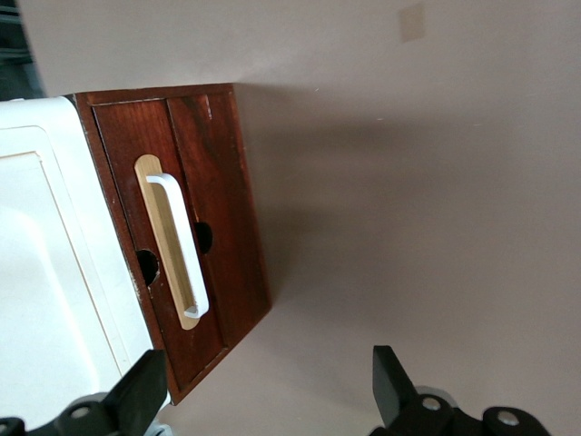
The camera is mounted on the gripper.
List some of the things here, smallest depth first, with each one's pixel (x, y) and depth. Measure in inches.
white plastic container: [72, 321], 12.1 in
dark brown wooden cabinet: [194, 132], 16.0 in

